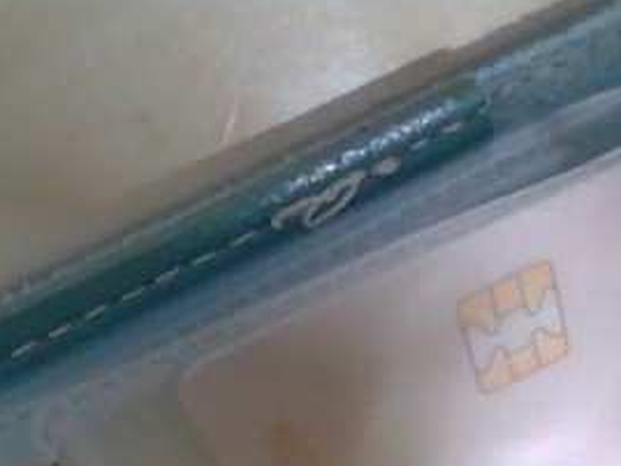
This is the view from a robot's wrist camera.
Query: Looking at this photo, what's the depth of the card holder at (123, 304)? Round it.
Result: Around 7cm.
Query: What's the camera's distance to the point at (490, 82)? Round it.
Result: Approximately 7cm.
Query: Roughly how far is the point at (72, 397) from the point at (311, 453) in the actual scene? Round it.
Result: Close to 2cm.
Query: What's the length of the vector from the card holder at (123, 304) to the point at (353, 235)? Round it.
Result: They're about 2cm apart.
